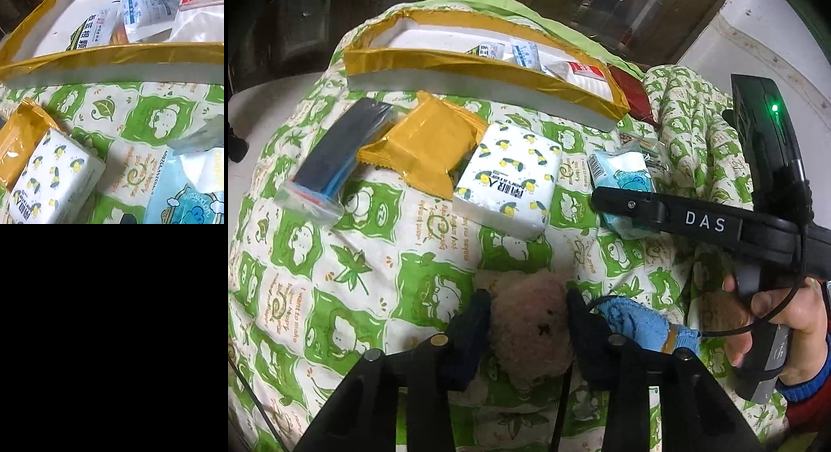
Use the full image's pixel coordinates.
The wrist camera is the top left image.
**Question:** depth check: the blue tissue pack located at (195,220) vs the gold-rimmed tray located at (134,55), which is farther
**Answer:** gold-rimmed tray

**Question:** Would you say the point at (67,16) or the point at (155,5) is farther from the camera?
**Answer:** point at (67,16)

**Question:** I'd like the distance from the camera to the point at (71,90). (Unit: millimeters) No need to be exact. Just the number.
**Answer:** 220

